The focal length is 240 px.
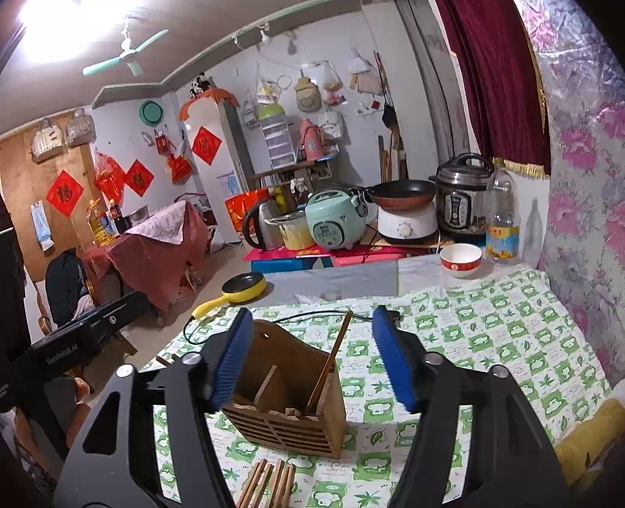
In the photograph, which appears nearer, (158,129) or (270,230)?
(270,230)

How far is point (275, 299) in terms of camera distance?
0.707 meters

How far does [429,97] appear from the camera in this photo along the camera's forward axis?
62.54 inches

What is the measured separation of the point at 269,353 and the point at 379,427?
0.627 ft

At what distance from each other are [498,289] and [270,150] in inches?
81.08

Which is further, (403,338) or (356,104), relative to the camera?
(356,104)

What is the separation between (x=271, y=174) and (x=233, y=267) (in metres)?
0.943

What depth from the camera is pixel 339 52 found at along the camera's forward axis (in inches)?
67.32

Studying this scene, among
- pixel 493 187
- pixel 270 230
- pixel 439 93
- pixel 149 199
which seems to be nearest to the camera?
pixel 493 187

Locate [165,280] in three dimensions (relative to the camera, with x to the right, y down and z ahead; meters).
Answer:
(-1.092, 0.223, 1.529)

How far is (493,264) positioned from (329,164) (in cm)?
175.8

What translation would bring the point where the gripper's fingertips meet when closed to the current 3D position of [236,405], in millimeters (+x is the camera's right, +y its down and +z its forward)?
(-90, 143, 97)

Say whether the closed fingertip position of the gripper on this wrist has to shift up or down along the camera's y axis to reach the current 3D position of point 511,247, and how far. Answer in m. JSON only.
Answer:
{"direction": "up", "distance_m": 0.043}

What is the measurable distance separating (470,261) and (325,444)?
20.23 inches

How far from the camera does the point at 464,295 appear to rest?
0.461m

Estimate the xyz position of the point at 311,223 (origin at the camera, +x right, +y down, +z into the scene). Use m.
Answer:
(-0.004, -0.098, 0.888)

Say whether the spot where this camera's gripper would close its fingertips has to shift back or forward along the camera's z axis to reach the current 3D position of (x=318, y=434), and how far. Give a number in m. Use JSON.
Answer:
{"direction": "forward", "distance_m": 0.072}

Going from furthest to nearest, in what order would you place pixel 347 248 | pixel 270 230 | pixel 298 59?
pixel 298 59 > pixel 270 230 > pixel 347 248

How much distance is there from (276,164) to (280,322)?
183.3cm

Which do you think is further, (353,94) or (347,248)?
(353,94)

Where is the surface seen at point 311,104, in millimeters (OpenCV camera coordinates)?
(-15, -1406, 2019)

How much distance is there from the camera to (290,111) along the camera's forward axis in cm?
214.0

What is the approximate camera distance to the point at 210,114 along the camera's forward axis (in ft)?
6.579

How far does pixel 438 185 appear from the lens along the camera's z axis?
2.433ft

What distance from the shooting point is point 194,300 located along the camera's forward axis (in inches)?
70.62

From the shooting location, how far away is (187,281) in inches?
73.49

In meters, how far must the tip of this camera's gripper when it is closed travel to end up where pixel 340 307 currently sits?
0.460
